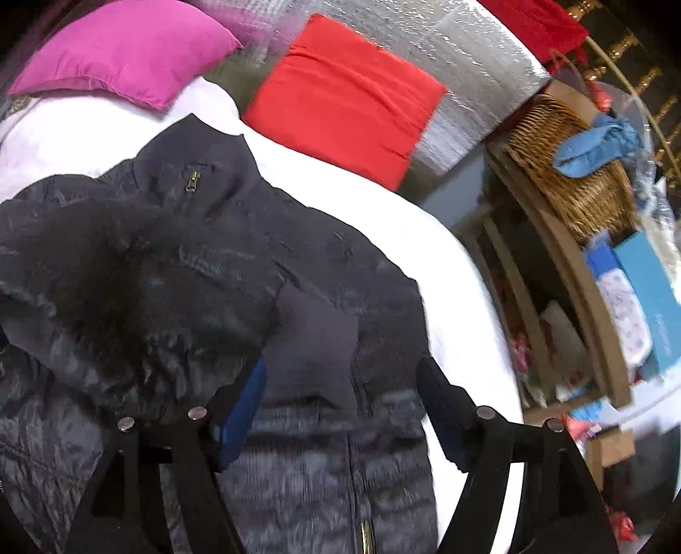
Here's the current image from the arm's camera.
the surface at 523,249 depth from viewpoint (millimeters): 759
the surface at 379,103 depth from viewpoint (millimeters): 466
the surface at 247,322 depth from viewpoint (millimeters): 188
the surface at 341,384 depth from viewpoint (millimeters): 195
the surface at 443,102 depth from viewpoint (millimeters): 546
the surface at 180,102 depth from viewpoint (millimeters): 236
